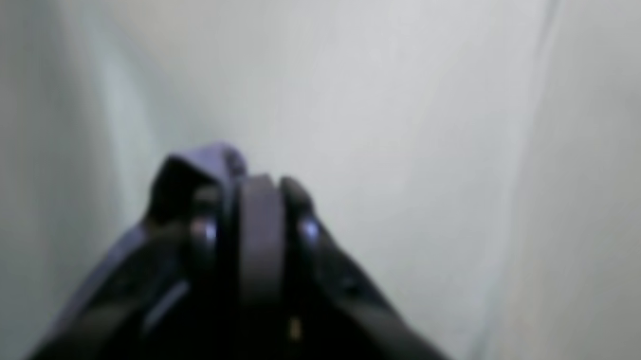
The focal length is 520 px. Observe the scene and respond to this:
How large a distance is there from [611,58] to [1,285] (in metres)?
0.28

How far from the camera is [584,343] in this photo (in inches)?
8.08

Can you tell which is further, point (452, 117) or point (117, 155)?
point (452, 117)

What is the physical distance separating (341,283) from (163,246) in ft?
0.11

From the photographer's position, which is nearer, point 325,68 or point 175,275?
point 175,275

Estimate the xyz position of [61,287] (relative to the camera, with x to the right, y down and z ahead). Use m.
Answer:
(-0.091, 0.037, 0.167)

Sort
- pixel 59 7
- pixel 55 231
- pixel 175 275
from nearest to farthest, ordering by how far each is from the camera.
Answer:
1. pixel 175 275
2. pixel 55 231
3. pixel 59 7

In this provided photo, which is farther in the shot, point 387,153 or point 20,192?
point 387,153

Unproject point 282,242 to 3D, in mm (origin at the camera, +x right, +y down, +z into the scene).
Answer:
(-8, 13, 103)

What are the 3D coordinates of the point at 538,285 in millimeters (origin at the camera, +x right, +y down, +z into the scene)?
(83, 42, 211)

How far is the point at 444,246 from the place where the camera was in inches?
8.24

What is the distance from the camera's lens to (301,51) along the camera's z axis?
23.7cm

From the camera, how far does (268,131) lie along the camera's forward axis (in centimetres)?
21.5

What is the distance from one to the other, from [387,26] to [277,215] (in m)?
0.17

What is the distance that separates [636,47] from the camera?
28.1cm

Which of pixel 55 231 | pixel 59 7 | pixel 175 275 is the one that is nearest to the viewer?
pixel 175 275

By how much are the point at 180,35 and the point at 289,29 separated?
0.160ft

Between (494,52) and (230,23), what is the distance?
0.12 m

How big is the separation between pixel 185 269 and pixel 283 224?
24 mm

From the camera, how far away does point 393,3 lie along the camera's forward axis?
260mm

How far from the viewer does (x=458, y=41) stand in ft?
0.85

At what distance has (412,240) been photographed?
0.681 feet

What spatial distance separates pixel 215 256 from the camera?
9.9 centimetres
